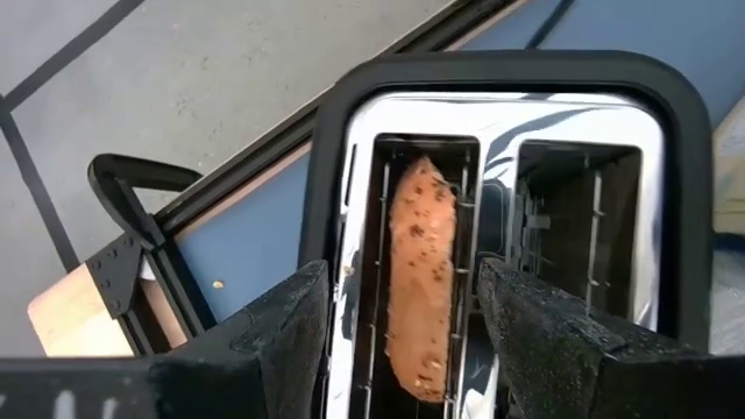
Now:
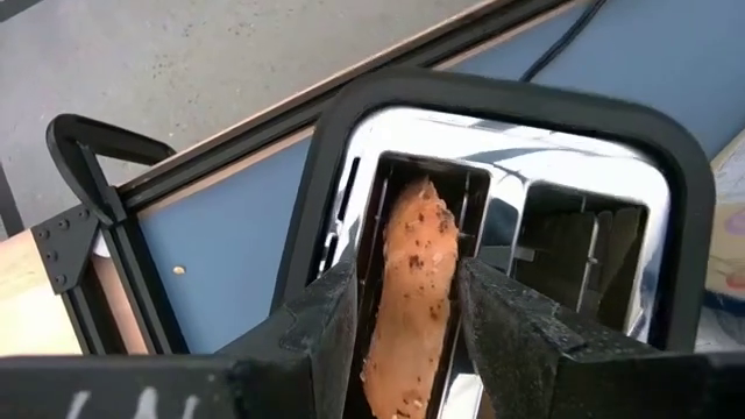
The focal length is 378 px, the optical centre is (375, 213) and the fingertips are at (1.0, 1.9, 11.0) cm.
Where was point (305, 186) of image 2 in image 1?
[311, 178]
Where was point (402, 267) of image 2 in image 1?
[405, 238]
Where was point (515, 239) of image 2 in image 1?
[512, 199]
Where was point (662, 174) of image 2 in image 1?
[653, 116]
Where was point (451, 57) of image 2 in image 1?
[451, 43]
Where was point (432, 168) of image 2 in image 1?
[427, 145]
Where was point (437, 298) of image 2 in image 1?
[438, 261]
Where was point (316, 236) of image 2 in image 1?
[325, 223]
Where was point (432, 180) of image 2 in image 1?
[429, 157]
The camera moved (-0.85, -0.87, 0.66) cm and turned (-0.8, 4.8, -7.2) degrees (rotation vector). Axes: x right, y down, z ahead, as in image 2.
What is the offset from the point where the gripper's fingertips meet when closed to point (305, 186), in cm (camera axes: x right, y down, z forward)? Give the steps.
Same point in image 1: (311, 178)
Lens distortion: small
With the camera's turn undone = (311, 178) rotated by (0.8, -4.8, 7.2) degrees = (283, 162)
Parallax in y = 162 - 186 = -24 px
Pixels from centre = 162 - 213 = -51 px
Depth = (focal length × move down - pixels from centre × move ahead) / parallax = (378 × (-0.87) - (-51) × 0.66) / (-24) = (-328.86 - (-33.66)) / (-24) = -295.2 / (-24) = 12.3 cm
Right of the camera = (x - centre x) × depth / focal length = (305 - 375) × 12.3 / 378 = -2.3 cm
Down from the camera = (y - centre y) × depth / focal length = (186 - 213) × 12.3 / 378 = -0.9 cm
From the fingertips = (right, down, depth) - fingertips = (-2.3, -0.9, 12.3) - (1.0, 1.9, 11.0) = (-3.3, -2.8, 1.3) cm
Is that point where the fingertips would close? no
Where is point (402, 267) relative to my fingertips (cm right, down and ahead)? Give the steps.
Same point in image 1: (405, 238)
Lens distortion: small
With the camera's turn undone = (405, 238) rotated by (0.8, -4.8, 7.2) degrees = (370, 234)
Parallax in y = 234 - 267 = -33 px
Pixels from centre = 234 - 213 = 21 px
Depth = (focal length × move down - pixels from centre × move ahead) / parallax = (378 × (-0.87) - 21 × 0.66) / (-33) = (-328.86 - 13.86) / (-33) = -342.72 / (-33) = 10.4 cm
Right of the camera = (x - centre x) × depth / focal length = (402 - 375) × 10.4 / 378 = 0.7 cm
Down from the camera = (y - centre y) × depth / focal length = (267 - 213) × 10.4 / 378 = 1.5 cm
From the fingertips = (right, down, depth) - fingertips = (0.7, 1.5, 10.4) - (1.0, 1.9, 11.0) = (-0.3, -0.4, -0.6) cm
Is that point where the fingertips would close? yes
